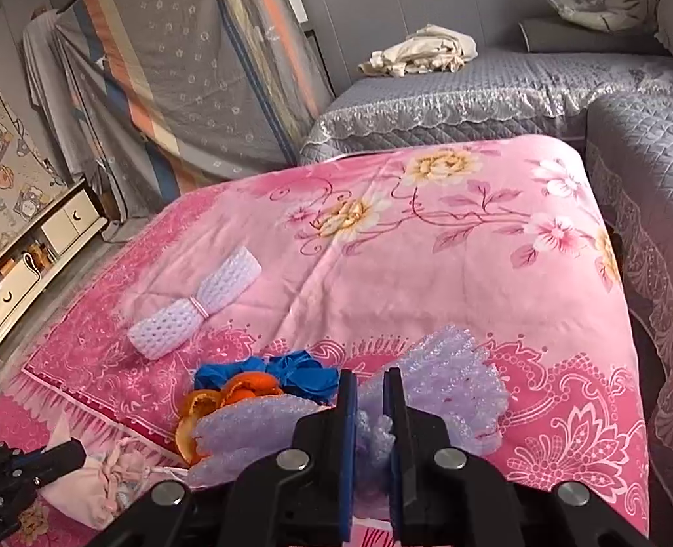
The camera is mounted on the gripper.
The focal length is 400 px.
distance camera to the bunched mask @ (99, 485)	7.7 in.
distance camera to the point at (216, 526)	2.6 in.
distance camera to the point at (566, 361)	8.8 in.
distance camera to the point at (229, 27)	63.7 in.
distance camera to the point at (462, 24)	68.4 in.
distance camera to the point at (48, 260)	93.5 in.
